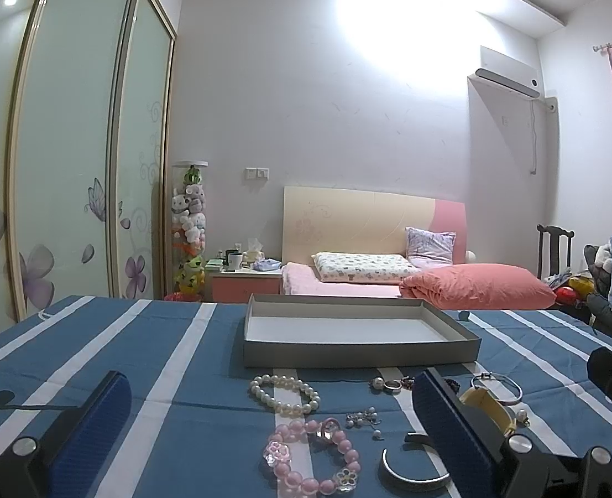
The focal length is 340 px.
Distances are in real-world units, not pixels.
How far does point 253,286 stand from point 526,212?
2588mm

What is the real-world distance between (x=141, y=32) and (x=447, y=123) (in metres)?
2.364

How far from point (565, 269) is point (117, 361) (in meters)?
3.046

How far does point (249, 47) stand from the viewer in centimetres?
229.5

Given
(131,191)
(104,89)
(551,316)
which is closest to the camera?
(551,316)

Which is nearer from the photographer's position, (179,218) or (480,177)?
(179,218)

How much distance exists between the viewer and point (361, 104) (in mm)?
2452

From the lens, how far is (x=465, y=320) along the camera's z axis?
61.3 cm

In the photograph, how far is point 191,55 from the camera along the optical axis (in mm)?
2242

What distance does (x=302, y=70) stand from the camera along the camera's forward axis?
236.8cm

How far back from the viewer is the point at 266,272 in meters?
2.191

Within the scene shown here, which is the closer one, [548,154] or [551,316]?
[551,316]

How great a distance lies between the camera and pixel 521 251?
9.066 feet

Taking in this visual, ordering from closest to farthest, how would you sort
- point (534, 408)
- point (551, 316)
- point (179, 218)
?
point (534, 408)
point (551, 316)
point (179, 218)

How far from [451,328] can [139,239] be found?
188.3 cm

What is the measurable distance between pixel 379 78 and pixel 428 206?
3.567 feet

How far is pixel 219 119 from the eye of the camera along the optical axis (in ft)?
7.672

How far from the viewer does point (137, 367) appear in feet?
1.156

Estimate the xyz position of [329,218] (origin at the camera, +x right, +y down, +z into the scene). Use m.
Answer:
(0.169, -0.223, 2.456)

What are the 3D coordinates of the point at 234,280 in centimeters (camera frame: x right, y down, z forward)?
(-46.0, 20.2, 214.3)

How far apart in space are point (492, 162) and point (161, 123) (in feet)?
8.938

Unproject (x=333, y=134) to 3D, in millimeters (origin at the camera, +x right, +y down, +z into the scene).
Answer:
(217, -858, 2453)

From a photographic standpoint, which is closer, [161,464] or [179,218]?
[161,464]
